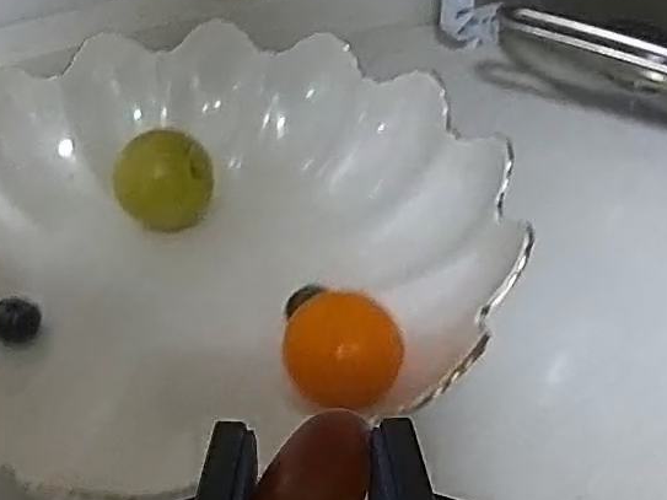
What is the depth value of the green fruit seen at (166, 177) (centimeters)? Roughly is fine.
34 centimeters

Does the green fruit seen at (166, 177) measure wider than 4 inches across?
no

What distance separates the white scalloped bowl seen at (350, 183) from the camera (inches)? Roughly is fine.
15 inches

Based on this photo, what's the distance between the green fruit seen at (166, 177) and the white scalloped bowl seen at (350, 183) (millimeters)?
91 millimeters

